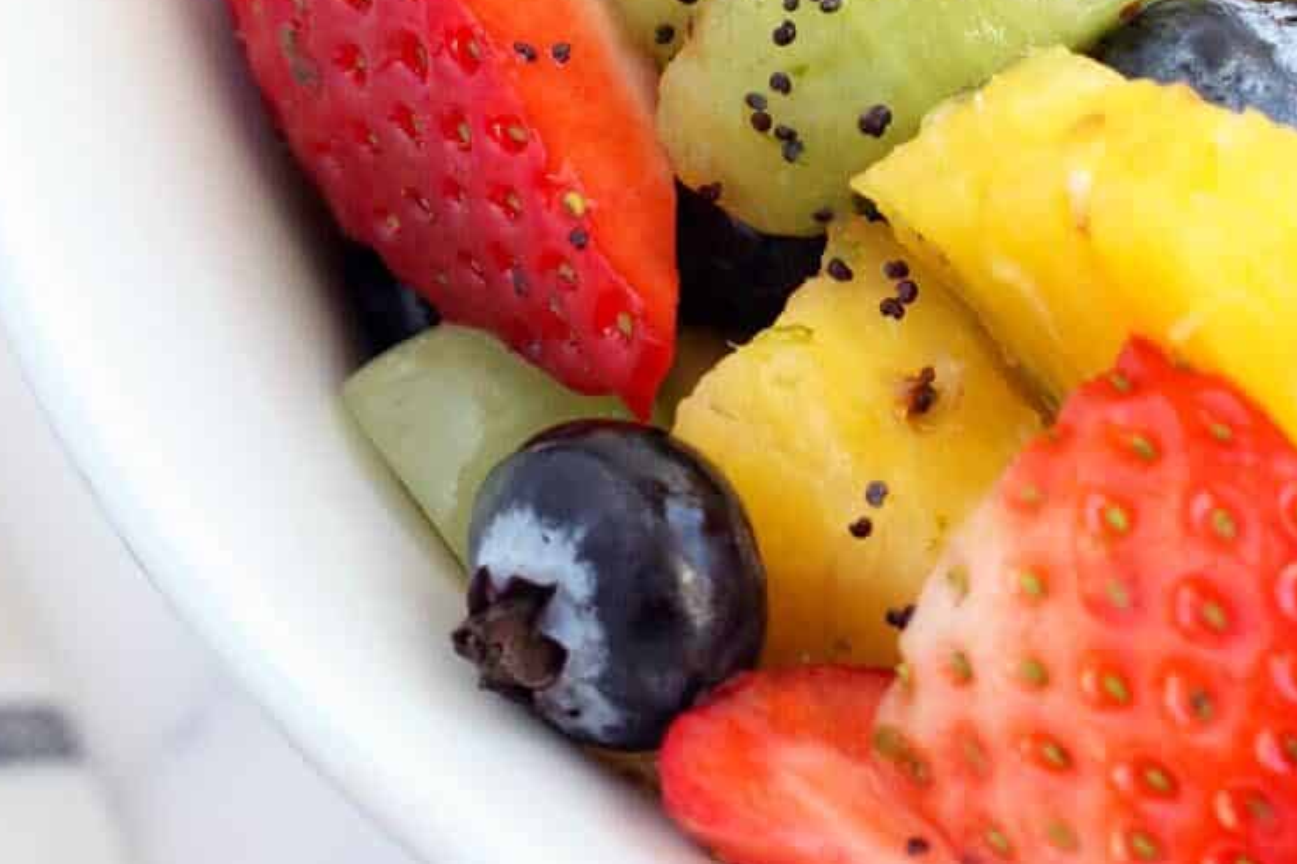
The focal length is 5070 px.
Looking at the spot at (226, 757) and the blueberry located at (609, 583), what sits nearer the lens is the blueberry located at (609, 583).
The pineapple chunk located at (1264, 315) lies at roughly 7.9 inches from the camera.
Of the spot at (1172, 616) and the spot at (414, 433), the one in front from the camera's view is the spot at (1172, 616).
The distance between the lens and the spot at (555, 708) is 8.3 inches.
